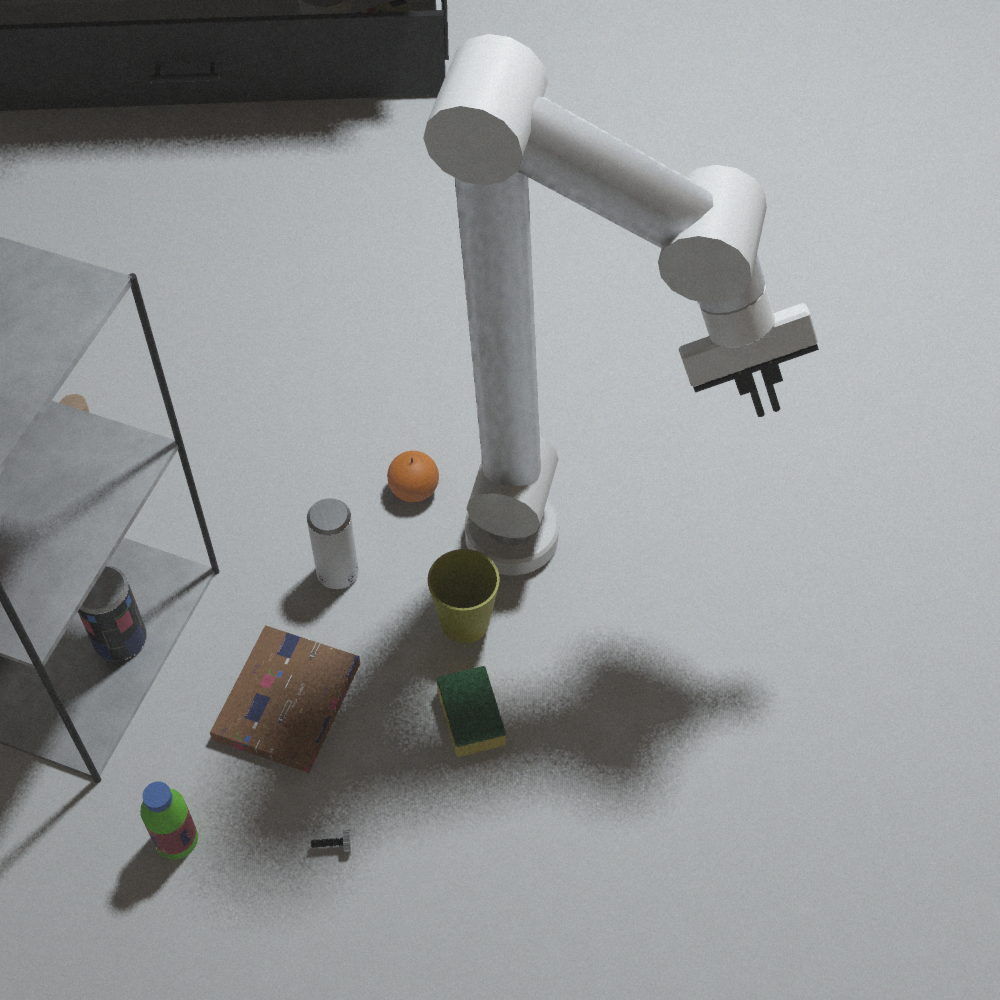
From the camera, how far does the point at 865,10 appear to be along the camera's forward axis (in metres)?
2.569

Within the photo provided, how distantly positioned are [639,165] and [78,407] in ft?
3.158

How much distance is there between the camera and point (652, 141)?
238.7 centimetres

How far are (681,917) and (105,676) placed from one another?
739 mm

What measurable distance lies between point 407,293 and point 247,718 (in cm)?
70.9

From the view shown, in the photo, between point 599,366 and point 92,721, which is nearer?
point 92,721

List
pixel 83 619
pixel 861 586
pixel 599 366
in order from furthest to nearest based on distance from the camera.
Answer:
1. pixel 599 366
2. pixel 861 586
3. pixel 83 619

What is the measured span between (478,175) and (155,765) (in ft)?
2.692

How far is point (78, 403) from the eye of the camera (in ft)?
6.774

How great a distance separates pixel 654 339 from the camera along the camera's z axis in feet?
7.083

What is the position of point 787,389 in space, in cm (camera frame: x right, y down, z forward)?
(39.8, -15.3, 210.9)

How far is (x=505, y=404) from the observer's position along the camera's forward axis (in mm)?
1688

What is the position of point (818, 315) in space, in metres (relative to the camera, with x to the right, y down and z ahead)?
(0.457, -0.264, 2.185)

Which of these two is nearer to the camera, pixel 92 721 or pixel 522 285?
pixel 522 285

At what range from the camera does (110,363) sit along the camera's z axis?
6.989 feet

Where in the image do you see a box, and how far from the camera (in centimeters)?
[286, 698], 181.5 centimeters

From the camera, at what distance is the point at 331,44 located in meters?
2.341

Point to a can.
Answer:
[333,543]

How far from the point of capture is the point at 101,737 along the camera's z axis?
179.9 centimetres
